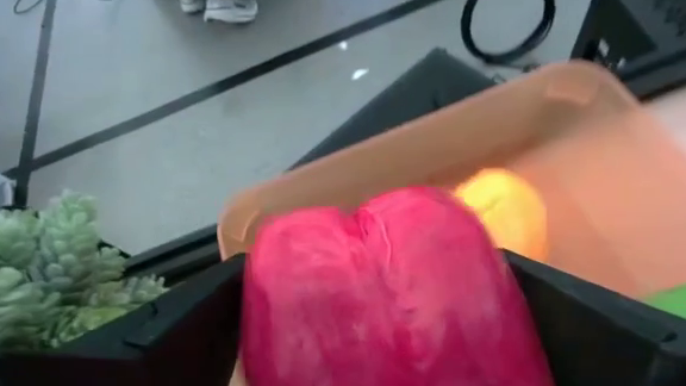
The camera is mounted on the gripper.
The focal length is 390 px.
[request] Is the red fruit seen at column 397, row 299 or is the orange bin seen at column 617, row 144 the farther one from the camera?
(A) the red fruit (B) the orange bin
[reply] (B) the orange bin
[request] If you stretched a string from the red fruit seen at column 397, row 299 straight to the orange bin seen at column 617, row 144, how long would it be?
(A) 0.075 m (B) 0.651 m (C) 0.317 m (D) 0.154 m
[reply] (D) 0.154 m
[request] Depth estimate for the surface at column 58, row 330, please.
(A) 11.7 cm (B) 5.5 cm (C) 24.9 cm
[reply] (A) 11.7 cm
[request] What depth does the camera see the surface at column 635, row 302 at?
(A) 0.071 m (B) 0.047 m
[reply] (A) 0.071 m
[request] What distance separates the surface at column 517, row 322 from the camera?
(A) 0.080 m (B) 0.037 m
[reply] (A) 0.080 m
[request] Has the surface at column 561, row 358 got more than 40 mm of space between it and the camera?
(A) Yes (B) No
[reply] (A) Yes
